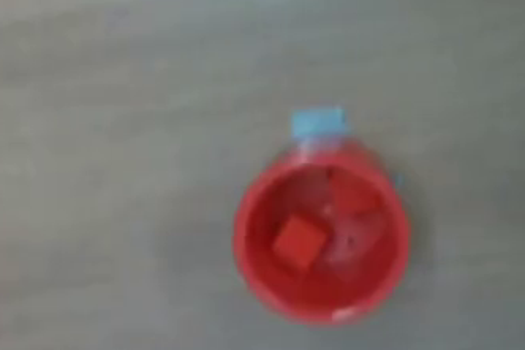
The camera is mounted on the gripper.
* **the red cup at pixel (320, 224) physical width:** 9.6 centimetres
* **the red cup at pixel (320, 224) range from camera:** 58.5 centimetres
